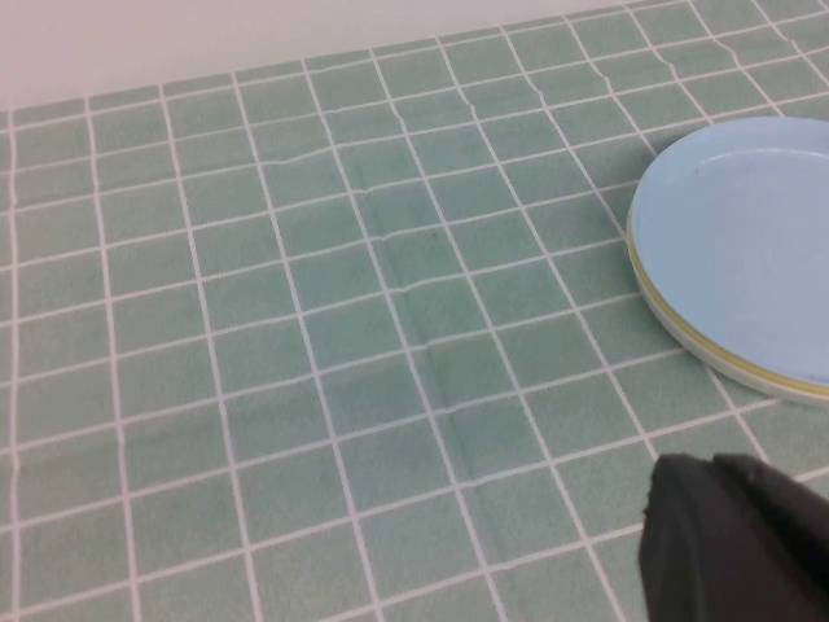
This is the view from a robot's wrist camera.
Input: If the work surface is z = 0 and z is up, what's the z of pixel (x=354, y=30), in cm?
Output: ~1.9 cm
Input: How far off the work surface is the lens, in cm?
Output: ~35.7 cm
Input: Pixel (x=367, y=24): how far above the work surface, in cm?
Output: ~2.3 cm
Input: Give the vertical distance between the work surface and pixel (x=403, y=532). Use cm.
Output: ~0.0 cm
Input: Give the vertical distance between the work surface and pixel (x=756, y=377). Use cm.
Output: ~1.9 cm
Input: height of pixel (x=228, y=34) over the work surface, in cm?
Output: ~3.2 cm
